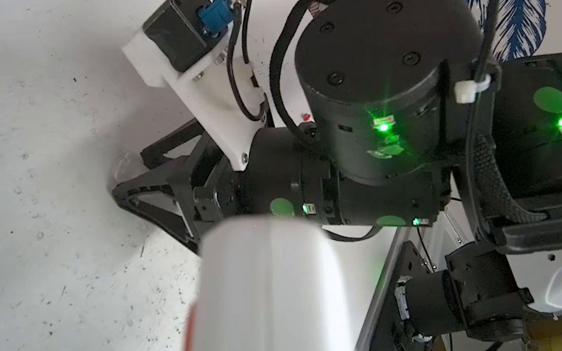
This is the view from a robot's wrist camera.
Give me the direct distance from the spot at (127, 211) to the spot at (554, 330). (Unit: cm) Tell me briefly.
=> Approximately 78.6 cm.
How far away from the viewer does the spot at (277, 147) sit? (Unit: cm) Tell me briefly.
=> Maybe 22.4 cm.
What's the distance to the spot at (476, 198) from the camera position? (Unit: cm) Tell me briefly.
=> About 17.7 cm from the camera.
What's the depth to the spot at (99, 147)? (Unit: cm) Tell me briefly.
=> The depth is 27.6 cm.
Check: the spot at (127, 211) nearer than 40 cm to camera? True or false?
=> true
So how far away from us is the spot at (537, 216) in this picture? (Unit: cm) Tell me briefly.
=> About 17.5 cm.
